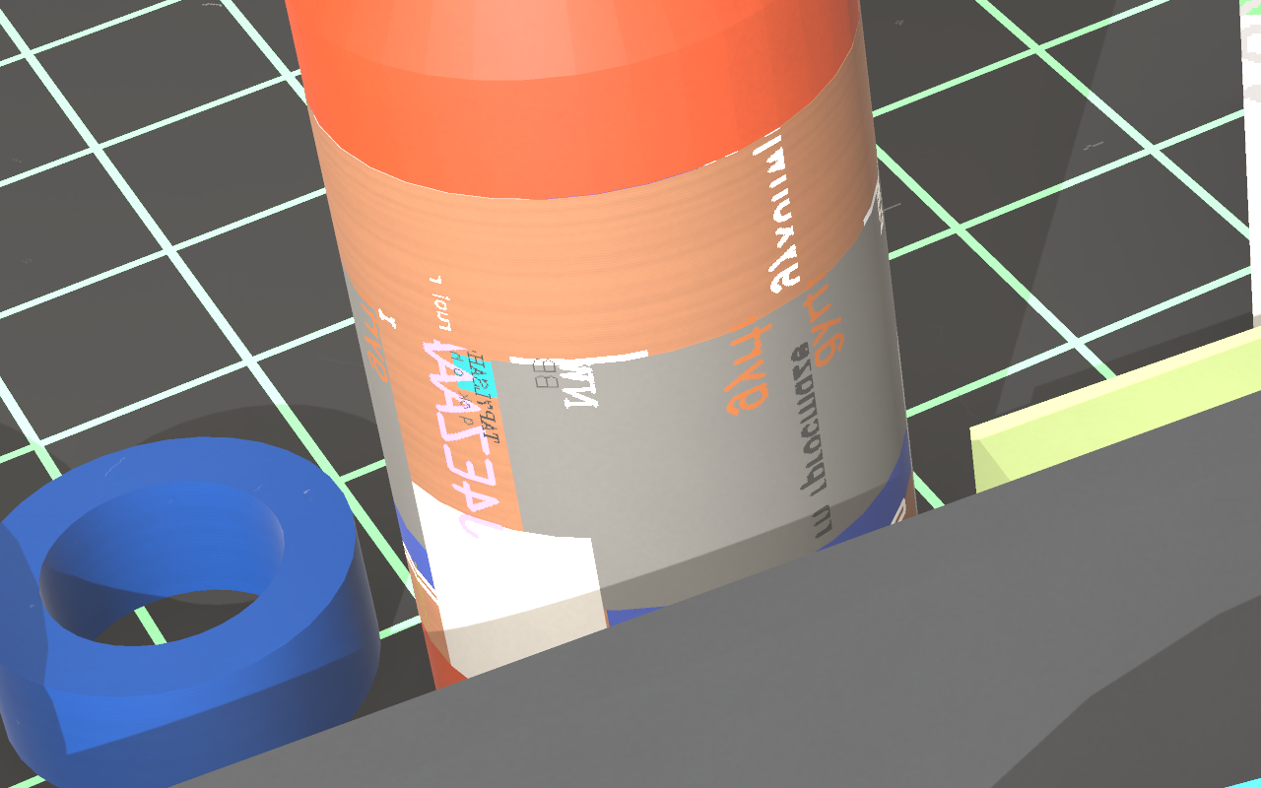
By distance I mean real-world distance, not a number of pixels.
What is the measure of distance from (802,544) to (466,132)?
7.3 cm

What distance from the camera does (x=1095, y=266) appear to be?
1.848 feet

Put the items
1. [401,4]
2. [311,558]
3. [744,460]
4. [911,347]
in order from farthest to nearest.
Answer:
[911,347] > [311,558] > [744,460] > [401,4]

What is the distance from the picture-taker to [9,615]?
505mm

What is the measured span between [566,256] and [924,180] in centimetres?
15.9

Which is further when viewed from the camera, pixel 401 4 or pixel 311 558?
pixel 311 558

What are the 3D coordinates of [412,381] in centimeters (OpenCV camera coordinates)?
(-2.5, -0.1, 45.9)

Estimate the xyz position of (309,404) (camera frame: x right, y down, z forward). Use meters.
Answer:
(-0.045, 0.001, 0.562)

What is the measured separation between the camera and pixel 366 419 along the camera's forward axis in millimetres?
558

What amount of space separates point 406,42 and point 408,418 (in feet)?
0.187

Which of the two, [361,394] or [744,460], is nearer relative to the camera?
[744,460]

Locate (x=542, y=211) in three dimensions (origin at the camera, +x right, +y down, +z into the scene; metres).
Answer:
(-0.010, -0.020, 0.432)

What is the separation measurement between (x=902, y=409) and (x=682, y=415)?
0.144ft

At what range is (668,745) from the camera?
0.402 m

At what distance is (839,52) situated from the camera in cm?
44.2

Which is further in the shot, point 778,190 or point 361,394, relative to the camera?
point 361,394

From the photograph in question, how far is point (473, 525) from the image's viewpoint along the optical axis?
46.8cm

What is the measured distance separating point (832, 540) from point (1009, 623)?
6.4 centimetres

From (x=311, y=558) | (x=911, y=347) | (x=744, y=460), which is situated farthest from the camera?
(x=911, y=347)

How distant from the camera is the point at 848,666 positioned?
40.5 centimetres

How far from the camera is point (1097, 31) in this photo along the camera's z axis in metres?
0.610

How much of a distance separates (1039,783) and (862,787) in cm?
2.2

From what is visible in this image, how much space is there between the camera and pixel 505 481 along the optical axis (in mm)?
459
